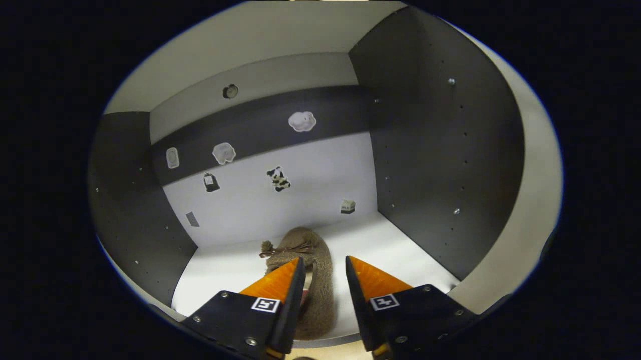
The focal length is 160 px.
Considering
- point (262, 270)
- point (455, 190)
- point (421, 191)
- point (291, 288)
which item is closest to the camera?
point (291, 288)

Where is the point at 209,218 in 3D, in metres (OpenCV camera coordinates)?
(-0.261, 0.091, 0.297)

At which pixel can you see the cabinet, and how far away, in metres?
(440, 150), 0.141 metres

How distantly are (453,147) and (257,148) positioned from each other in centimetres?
29.5

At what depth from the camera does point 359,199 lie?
35.0cm

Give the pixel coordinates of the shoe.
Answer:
(315, 300)

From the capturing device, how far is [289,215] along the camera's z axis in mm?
331

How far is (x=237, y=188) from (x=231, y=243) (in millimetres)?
172

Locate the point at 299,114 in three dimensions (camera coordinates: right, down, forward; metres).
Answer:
(-0.039, -0.140, 0.258)

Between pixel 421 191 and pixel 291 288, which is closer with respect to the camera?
pixel 291 288

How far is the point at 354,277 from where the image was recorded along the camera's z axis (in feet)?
0.327

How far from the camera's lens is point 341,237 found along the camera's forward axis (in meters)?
0.305

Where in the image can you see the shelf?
(225, 272)

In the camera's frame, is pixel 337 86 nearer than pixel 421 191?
No

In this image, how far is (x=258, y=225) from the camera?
327 millimetres

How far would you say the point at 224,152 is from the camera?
0.255m

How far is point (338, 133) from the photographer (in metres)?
0.288

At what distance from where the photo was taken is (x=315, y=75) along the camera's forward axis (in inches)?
9.34

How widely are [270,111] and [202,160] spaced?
17.4 cm

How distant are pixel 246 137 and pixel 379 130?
0.795ft
